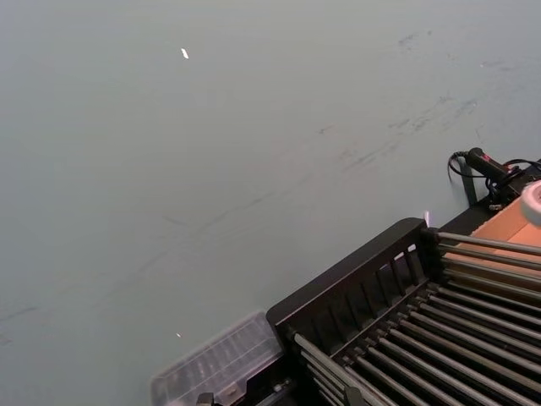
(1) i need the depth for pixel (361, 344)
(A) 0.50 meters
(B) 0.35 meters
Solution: B
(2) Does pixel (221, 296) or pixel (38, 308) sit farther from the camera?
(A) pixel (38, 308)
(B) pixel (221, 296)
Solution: B
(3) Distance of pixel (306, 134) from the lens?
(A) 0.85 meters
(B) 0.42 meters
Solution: B
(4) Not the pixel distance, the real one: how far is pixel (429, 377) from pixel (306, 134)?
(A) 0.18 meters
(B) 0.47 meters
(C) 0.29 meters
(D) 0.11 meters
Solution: C
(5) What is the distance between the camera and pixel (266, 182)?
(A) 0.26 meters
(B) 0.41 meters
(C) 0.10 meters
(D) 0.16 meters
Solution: B
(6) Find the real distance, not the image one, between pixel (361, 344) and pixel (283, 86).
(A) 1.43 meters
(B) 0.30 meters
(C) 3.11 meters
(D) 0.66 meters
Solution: B
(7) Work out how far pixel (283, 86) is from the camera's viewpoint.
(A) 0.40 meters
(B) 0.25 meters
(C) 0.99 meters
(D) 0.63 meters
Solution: A
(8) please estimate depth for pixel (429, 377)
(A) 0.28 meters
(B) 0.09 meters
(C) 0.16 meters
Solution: A
